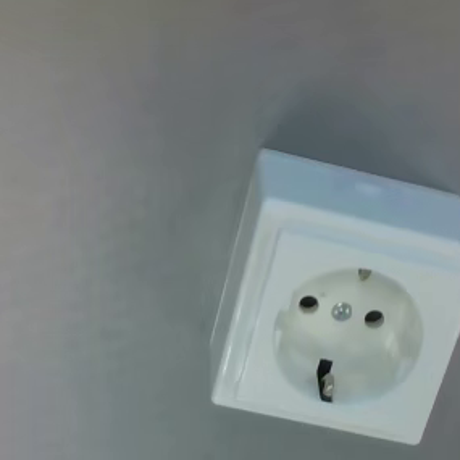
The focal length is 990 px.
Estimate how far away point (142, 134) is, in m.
0.286
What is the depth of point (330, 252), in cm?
24.7
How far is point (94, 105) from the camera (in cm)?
28.3
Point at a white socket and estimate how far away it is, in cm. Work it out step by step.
Pixel: (354, 275)
Edges: (317, 424), (379, 178)
Size in the image = √((379 - 317)² + (424 - 178)²) = 254 px
True size ≈ 7.2 cm
Distance from the camera = focal length · true size / size in the image = 990 · 7.2 / 254 = 28.1 cm
